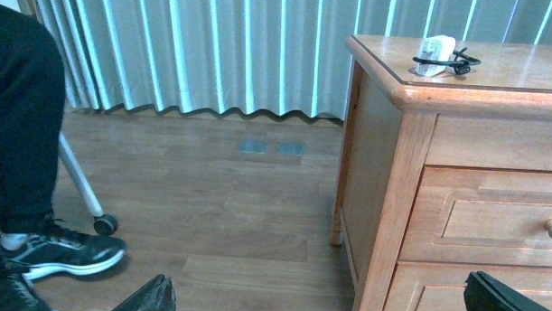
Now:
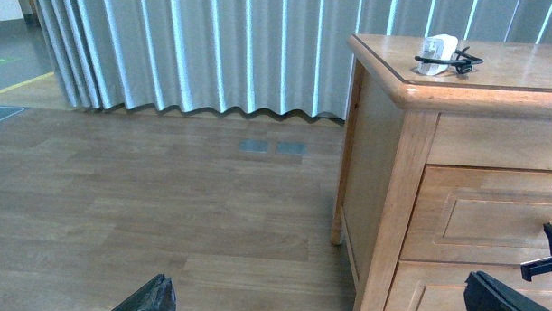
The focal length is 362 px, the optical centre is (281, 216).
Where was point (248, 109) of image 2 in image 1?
[247, 110]
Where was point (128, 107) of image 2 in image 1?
[128, 107]
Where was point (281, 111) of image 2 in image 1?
[280, 112]
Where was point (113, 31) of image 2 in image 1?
[112, 32]
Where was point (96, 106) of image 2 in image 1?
[95, 107]
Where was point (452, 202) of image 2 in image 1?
[450, 203]
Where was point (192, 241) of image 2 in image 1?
[192, 242]
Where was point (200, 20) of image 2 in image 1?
[199, 21]
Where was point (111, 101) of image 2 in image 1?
[110, 102]
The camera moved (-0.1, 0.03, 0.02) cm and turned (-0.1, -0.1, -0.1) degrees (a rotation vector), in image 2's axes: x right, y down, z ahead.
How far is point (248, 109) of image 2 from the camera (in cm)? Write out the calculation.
Match in image 1: (247, 110)
Lens distortion: small
With the camera's turn undone = (247, 110) rotated by (0.1, 0.1, 0.1) degrees = (248, 109)
Shift in x = 248 - 248 = 0 px, too small to triangulate
Depth ≈ 182.7 cm
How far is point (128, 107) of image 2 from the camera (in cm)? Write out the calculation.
Match in image 1: (128, 107)
Lens distortion: small
With the camera's turn undone = (128, 107) rotated by (0.1, 0.1, 0.1) degrees = (129, 106)
Shift in x = 129 - 128 = 1 px, too small to triangulate
Depth ≈ 181.9 cm
